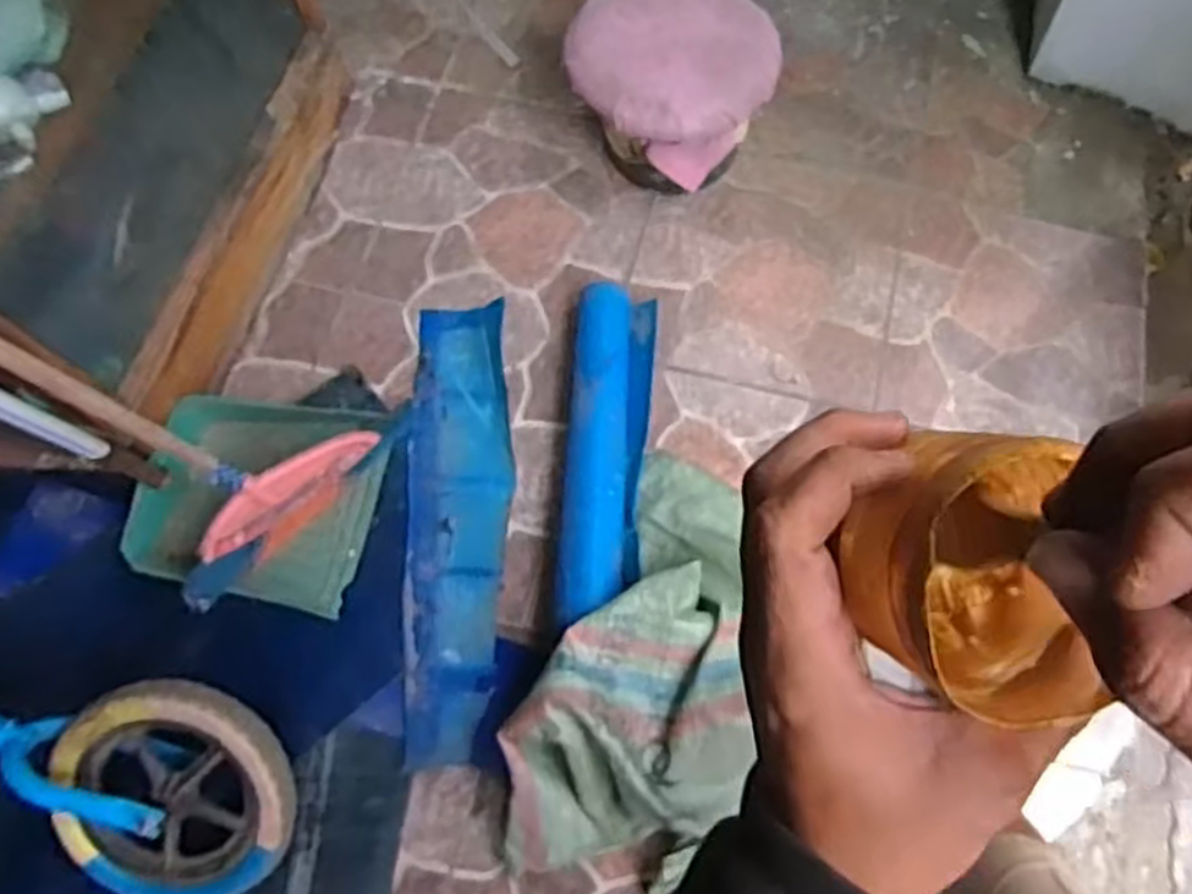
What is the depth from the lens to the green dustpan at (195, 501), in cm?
125.1
